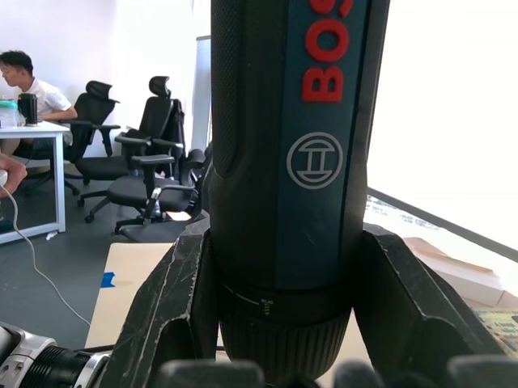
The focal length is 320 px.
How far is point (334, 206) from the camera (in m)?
0.067
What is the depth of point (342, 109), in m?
0.062
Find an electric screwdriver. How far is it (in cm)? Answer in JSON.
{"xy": [292, 74], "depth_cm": 5.8}
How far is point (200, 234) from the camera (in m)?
0.079
